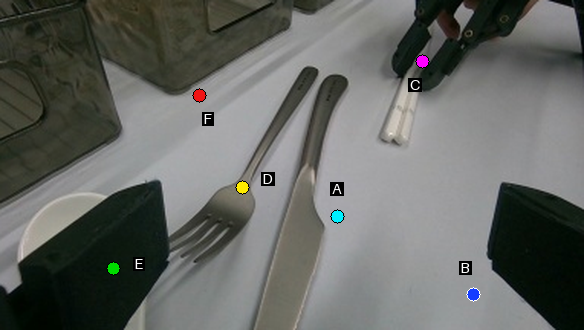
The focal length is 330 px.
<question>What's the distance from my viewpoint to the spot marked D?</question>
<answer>About 7.1 inches.</answer>
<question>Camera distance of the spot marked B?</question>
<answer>About 6.1 inches.</answer>
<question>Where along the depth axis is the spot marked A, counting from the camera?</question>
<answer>About 7.0 inches.</answer>
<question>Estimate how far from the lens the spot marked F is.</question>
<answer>About 9.1 inches.</answer>
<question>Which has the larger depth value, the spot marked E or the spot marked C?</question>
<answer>The spot marked C.</answer>
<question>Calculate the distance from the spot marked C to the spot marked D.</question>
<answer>About 8.1 inches.</answer>
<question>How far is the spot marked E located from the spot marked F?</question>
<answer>About 7.1 inches.</answer>
